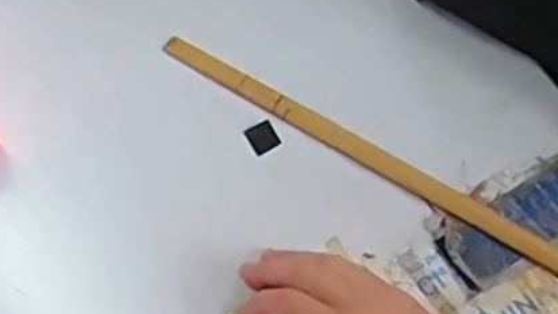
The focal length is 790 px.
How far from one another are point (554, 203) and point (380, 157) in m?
0.12

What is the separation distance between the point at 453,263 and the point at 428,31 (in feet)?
0.59

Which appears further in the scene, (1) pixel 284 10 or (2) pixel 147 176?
(1) pixel 284 10

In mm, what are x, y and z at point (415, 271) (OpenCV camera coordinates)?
(87, 73, 516)

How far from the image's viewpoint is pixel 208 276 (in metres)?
0.51

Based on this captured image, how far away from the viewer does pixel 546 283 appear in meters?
0.52

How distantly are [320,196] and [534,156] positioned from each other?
0.540 ft

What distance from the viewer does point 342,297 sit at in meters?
0.46

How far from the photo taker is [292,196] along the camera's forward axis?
0.54m

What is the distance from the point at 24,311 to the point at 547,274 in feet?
1.09

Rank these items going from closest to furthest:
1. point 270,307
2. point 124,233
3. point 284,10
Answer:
point 270,307 → point 124,233 → point 284,10

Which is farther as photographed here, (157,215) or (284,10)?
(284,10)

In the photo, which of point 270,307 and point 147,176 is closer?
point 270,307

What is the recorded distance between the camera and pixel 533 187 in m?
0.54

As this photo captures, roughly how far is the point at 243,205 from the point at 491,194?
0.541 ft

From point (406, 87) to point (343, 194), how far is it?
0.12 m

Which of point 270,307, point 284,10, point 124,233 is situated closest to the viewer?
point 270,307

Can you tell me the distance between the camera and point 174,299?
0.50 metres

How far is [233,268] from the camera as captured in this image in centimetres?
51.1

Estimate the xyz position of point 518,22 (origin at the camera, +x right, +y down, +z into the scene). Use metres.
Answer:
(0.166, -0.094, 0.571)

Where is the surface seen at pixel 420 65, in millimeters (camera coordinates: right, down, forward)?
(105, -68, 604)

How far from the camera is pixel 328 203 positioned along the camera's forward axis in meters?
0.53

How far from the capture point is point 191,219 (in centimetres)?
52.5
